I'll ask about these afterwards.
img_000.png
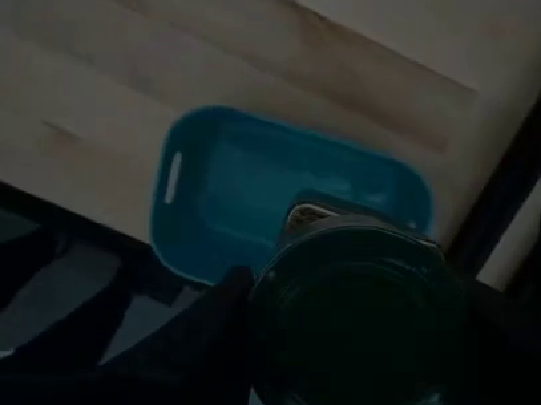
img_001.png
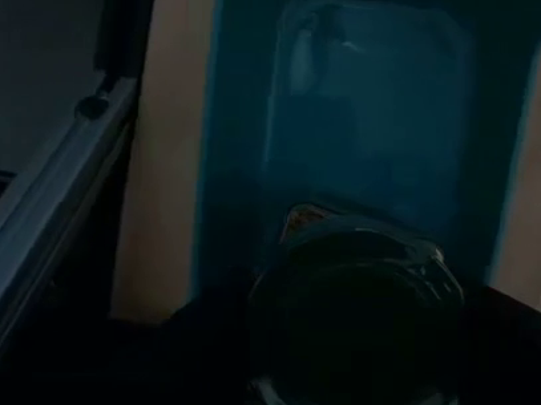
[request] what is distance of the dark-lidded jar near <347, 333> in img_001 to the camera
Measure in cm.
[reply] 8.1
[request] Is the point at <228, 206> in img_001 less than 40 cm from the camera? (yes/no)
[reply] Yes
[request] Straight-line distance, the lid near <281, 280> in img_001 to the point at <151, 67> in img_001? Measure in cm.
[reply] 13.8
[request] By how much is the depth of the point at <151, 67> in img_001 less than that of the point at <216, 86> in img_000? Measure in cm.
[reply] 10.3
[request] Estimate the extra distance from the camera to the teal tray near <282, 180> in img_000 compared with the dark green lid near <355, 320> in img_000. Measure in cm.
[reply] 21.9
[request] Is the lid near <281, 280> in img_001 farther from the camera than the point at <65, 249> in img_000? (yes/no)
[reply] No
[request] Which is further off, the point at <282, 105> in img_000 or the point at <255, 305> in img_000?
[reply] point at <282, 105> in img_000
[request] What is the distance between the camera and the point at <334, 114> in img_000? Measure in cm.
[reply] 28.6
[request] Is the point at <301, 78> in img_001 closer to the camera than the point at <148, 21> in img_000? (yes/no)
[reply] Yes
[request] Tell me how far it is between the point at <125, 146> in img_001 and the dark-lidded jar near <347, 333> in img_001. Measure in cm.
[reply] 14.5
